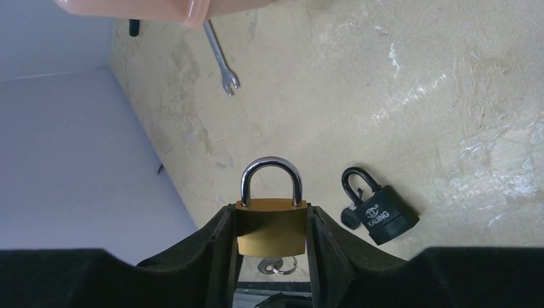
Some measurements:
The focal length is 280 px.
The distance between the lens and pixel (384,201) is 288mm.
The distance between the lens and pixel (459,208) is 259mm.
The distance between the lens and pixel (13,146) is 640mm.
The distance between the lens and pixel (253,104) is 412mm.
